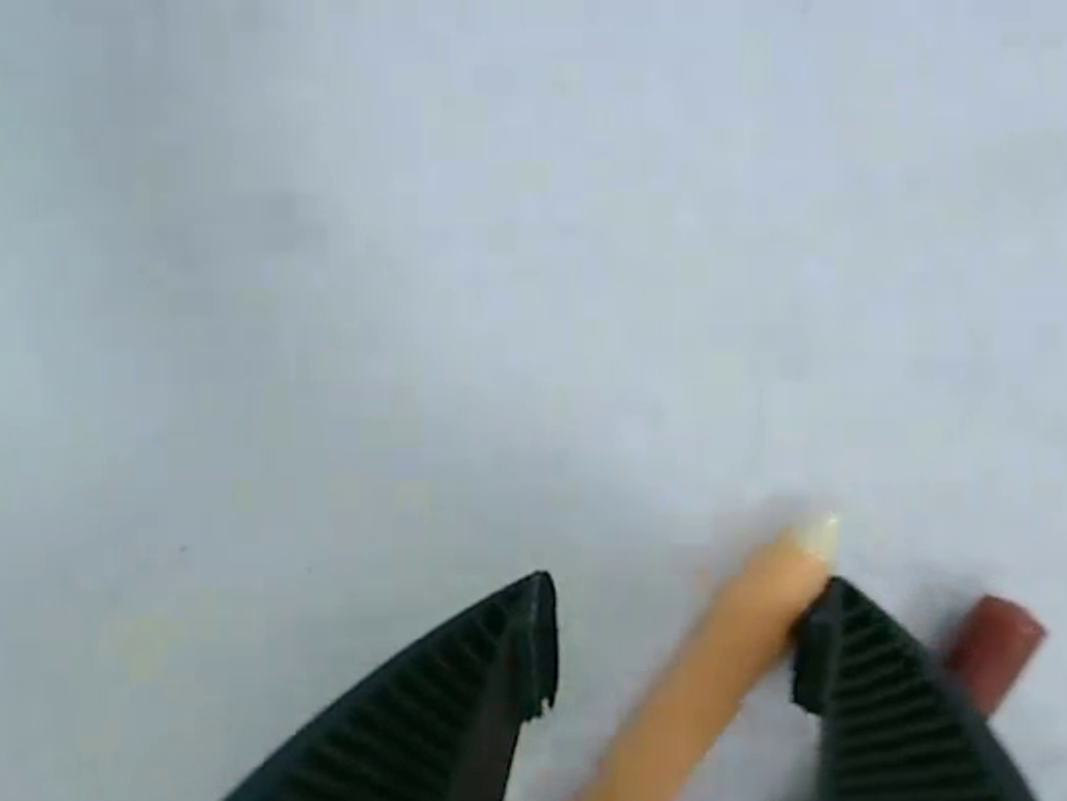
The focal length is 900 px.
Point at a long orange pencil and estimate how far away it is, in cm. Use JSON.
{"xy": [674, 730], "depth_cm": 14.0}
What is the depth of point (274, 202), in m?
0.140
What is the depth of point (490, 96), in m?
0.131
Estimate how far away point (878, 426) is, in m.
0.132
